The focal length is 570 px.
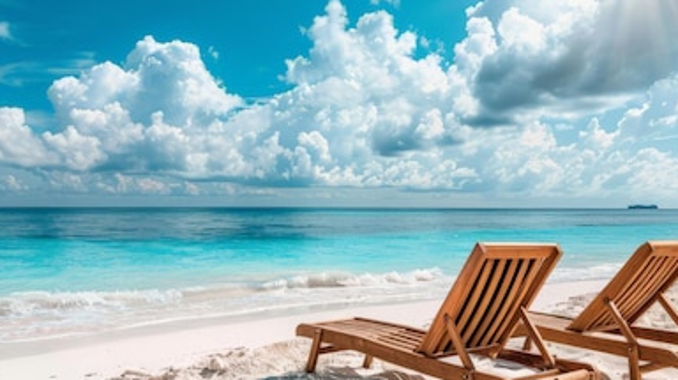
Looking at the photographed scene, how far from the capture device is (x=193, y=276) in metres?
16.3

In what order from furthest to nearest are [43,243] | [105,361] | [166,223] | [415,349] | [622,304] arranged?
[166,223]
[43,243]
[105,361]
[622,304]
[415,349]

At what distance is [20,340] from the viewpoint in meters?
7.52

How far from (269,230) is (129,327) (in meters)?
37.7

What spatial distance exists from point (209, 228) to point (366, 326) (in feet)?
145

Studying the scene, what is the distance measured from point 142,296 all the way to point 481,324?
391 inches

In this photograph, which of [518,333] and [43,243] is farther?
[43,243]

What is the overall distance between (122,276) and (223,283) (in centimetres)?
373

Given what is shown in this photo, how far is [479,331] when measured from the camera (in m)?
4.21

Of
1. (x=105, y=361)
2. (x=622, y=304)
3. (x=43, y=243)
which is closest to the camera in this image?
(x=622, y=304)

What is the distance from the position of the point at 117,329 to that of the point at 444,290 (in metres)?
7.02

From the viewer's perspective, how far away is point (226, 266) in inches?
754

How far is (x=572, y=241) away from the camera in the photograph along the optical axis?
3360 centimetres

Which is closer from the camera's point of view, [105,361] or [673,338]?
[673,338]

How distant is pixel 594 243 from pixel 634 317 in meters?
28.9

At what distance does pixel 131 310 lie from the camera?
10.3 metres

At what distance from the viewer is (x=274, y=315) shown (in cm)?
929

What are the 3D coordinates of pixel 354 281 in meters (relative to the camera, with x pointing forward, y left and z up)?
(15.04, -0.37, -2.39)

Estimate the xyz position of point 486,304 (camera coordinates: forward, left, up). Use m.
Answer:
(4.06, -1.02, -0.80)

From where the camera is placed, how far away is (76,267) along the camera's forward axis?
18868mm

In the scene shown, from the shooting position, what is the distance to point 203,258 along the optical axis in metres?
21.9

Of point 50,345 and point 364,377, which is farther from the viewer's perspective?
point 50,345

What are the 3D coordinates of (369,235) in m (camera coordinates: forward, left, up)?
(39.66, -2.08, -3.17)
